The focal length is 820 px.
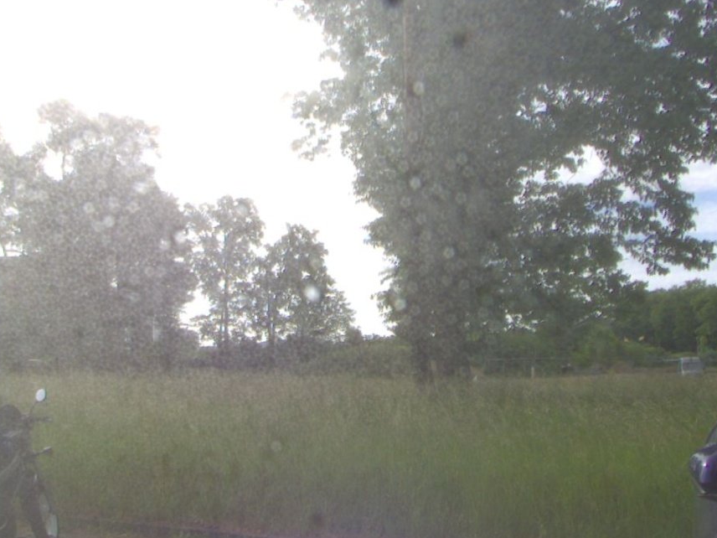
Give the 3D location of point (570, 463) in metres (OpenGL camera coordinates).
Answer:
(1.86, -1.66, -7.45)

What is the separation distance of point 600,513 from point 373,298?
882 inches

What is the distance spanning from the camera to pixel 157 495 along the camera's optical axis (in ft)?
24.1

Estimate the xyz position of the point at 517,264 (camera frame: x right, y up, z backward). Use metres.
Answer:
(4.67, 0.07, -25.77)

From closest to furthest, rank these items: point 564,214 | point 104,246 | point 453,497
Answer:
1. point 453,497
2. point 564,214
3. point 104,246

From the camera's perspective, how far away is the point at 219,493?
24.4 ft

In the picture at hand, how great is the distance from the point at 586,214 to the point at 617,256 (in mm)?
2568

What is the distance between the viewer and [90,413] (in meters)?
8.11

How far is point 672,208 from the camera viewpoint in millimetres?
25829

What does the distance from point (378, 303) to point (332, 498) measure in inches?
853

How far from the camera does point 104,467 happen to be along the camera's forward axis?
7742 mm

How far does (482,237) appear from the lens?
22261 mm

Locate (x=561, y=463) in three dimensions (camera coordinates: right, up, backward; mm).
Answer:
(1662, -1559, -6969)

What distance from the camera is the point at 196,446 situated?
8095mm

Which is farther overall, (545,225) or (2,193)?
(2,193)

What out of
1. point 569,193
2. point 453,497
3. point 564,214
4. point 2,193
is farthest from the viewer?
point 2,193

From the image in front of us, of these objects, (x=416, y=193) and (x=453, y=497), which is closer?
(x=453, y=497)

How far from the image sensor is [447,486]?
6949 mm

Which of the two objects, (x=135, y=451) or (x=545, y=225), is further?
(x=545, y=225)

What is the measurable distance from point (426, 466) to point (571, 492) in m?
1.16

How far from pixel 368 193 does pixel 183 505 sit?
2430 cm

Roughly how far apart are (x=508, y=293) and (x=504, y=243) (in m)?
5.65

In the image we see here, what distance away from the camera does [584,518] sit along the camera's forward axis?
664cm
